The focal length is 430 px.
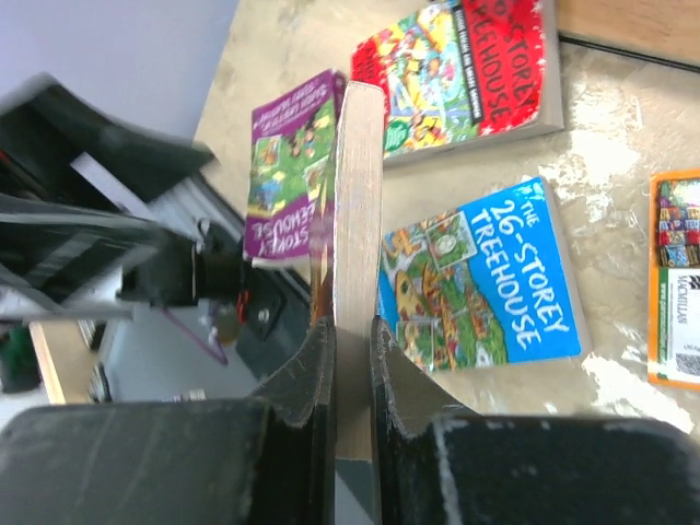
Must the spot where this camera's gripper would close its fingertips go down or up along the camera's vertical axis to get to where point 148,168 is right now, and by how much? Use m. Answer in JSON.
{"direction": "up", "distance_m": 0.084}

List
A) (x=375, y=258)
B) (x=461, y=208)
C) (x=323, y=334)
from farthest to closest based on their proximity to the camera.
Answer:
1. (x=461, y=208)
2. (x=375, y=258)
3. (x=323, y=334)

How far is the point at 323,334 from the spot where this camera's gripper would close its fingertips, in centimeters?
3.2

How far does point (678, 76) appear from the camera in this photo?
10.82 inches

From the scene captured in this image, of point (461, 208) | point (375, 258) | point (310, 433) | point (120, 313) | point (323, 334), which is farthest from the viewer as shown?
point (120, 313)

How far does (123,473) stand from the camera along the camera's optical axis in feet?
0.098

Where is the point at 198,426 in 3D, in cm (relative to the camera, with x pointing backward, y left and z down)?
(-3.2, 1.2, 1.2)

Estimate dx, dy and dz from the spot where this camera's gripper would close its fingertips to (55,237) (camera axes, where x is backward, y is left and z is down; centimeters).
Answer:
(-6.9, 15.4, -3.4)

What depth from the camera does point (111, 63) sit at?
1.985 ft

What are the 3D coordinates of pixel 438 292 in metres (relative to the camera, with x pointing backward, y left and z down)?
(-0.359, -0.066, 0.019)

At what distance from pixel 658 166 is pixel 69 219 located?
35.0 centimetres

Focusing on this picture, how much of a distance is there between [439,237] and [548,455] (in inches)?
13.29

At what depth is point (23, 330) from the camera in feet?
4.152

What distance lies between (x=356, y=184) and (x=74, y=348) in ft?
3.840

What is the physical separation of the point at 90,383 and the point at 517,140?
1002 millimetres

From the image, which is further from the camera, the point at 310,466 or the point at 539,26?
the point at 539,26

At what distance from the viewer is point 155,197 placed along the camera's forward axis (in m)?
0.299

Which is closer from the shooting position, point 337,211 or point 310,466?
point 310,466

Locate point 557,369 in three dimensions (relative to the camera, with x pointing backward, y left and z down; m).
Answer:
(-0.317, -0.147, 0.074)

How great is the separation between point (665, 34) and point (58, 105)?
386mm

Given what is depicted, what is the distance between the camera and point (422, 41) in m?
0.369

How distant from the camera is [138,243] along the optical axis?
0.218 metres

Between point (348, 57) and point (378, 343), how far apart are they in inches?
17.37

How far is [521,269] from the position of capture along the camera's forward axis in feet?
1.026

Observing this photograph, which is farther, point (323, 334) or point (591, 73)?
point (591, 73)

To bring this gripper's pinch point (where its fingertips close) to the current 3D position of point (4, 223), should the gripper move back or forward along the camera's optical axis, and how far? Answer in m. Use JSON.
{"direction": "forward", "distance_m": 0.064}

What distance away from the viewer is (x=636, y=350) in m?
0.284
